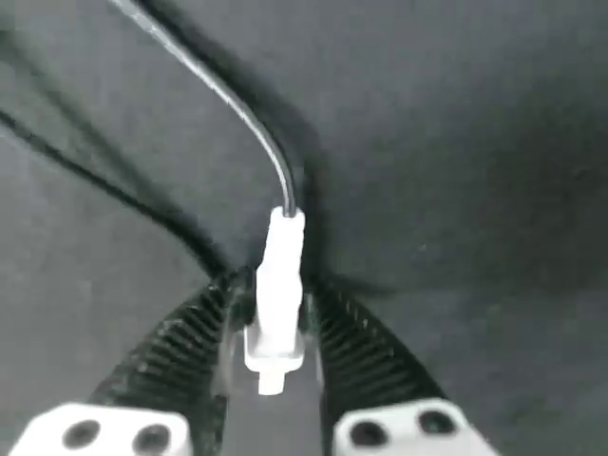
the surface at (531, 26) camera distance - 8.4 centimetres
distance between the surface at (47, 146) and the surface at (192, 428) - 7.8 centimetres
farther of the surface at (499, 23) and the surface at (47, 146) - the surface at (47, 146)
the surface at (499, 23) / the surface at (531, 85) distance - 1.6 centimetres
